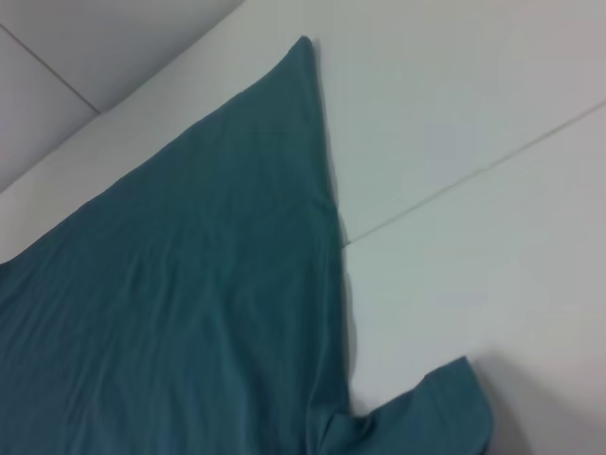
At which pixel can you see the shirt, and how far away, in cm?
[189, 283], 46.4 cm

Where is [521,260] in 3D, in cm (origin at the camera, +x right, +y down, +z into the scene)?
(10.8, 1.6, 29.4)

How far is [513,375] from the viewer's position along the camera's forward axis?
26.1 cm

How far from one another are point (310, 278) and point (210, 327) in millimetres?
87

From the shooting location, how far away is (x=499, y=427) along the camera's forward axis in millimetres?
251

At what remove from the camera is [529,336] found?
26.8 centimetres

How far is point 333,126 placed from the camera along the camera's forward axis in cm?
48.1

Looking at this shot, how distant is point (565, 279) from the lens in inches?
10.78

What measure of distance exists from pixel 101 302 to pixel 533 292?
40.1 centimetres

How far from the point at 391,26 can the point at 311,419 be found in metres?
0.368

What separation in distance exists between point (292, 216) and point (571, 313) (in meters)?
0.220

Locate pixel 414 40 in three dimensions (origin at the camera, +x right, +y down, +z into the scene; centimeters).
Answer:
(8.9, -15.9, 48.6)

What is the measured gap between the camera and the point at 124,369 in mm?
447

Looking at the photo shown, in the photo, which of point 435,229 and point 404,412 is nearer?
point 404,412

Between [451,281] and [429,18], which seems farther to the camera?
[429,18]

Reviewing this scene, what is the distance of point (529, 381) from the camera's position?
255mm

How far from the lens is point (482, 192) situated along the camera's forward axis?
0.336 metres

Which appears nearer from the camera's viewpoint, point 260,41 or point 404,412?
point 404,412
